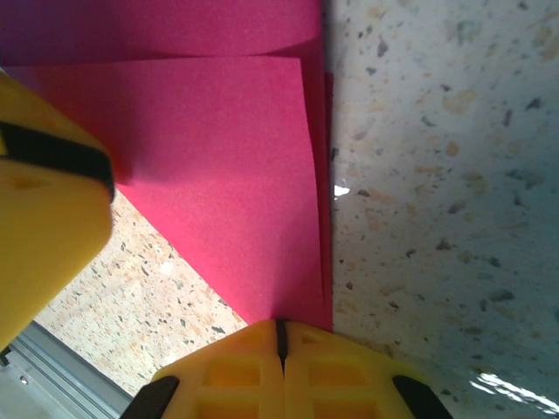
Question: Which sits further from the lens, the surface at (125,397) or the surface at (475,353)?
Answer: the surface at (125,397)

Question: Is distance camera to the surface at (126,19) smaller than 7.2 in? (yes/no)
Answer: yes

Question: Distance of the surface at (460,329) from the lens in inches?
Answer: 2.6 in

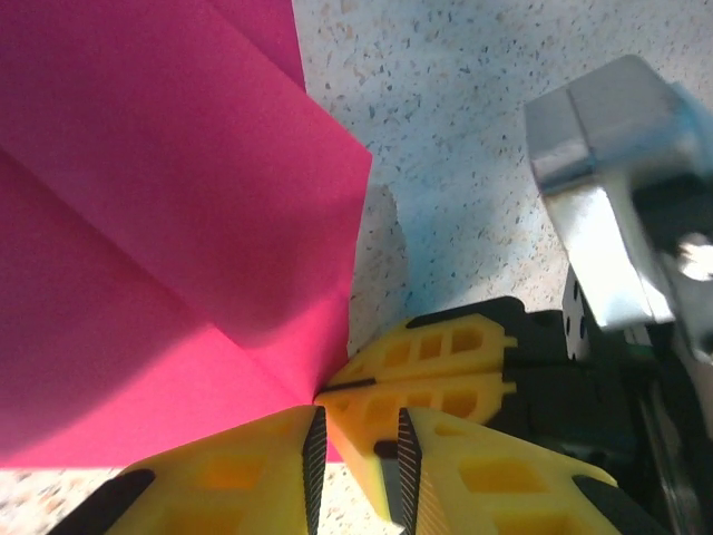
Question: Which sits further from the lens, the surface at (71,255) or the surface at (179,378)?
Answer: the surface at (179,378)

Question: Is distance camera to the surface at (691,65) smaller than 20 in? (yes/no)
Answer: yes

Question: Distance of the surface at (523,96) from the lens in inches?
Answer: 6.5 in

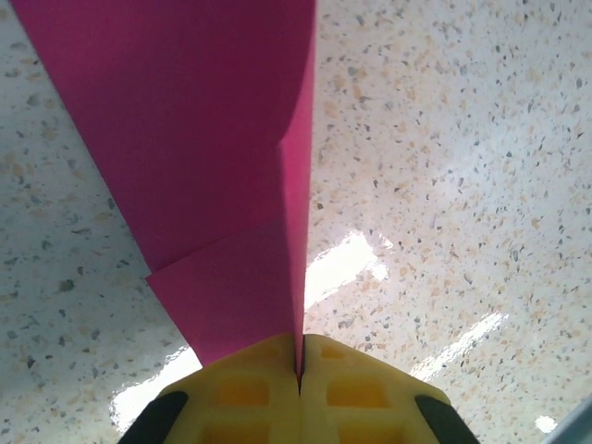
Question: Which sits further from the lens, the surface at (483,301) or the surface at (318,210)?
Answer: the surface at (483,301)

Question: Is distance camera to the surface at (181,232) smaller than 2.1 in? (yes/no)
Answer: no

Question: Distance of the surface at (174,327) from the lens in inches?
Answer: 4.3 in

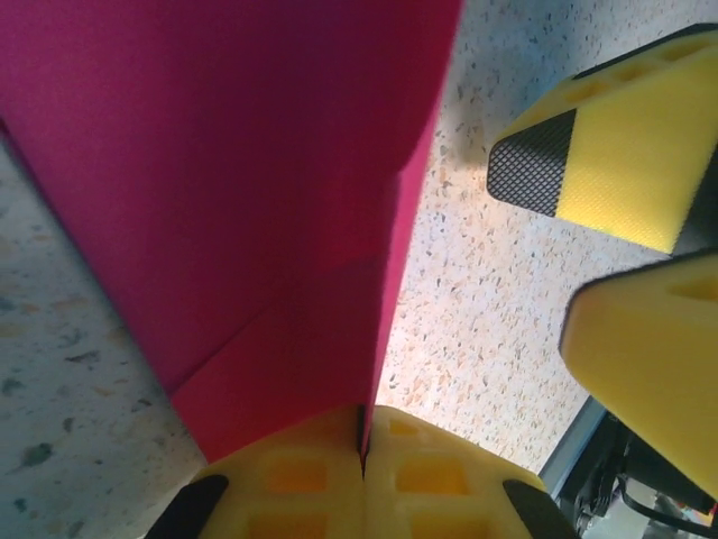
Question: Which sits further from the lens, the surface at (319,142) or the surface at (443,168)?
Answer: the surface at (443,168)

Question: Is distance camera to the surface at (136,246) smaller than 1.3 in? (yes/no)
Answer: no

Question: Distance of the surface at (578,349) from the lens in inches?
Answer: 2.4 in

